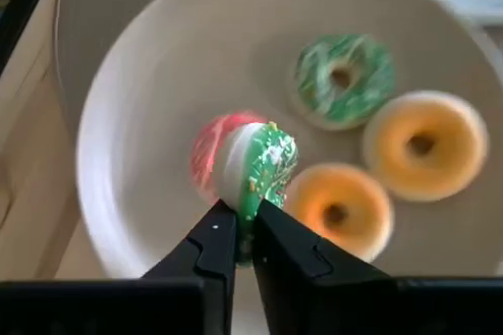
In image terms, the vertical direction the pink-iced donut located at (226,122) must move to reach the green donut located at (344,66) is up.
To be in the horizontal centre of the wrist-camera image, the yellow-iced donut located at (426,134) would need to be nudged to the left.
The vertical direction in the picture that takes the yellow-iced donut located at (426,134) to the green donut located at (344,66) is up.
Horizontal move in the image needed to bring the pink-iced donut located at (226,122) to the green donut located at (344,66): right.
